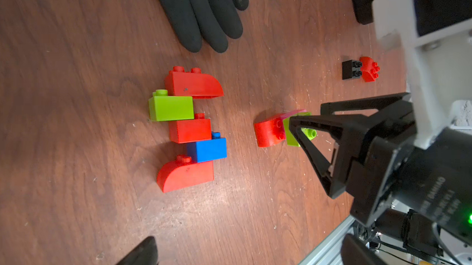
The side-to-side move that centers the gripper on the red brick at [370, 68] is 26 cm to the right.
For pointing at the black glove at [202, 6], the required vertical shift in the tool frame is up.
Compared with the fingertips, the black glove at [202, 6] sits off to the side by 5 cm to the left.
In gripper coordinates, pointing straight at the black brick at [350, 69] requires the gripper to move up.
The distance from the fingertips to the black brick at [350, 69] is 37 cm.
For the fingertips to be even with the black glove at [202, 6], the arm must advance 15 cm.
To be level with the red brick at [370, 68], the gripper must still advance 36 cm.
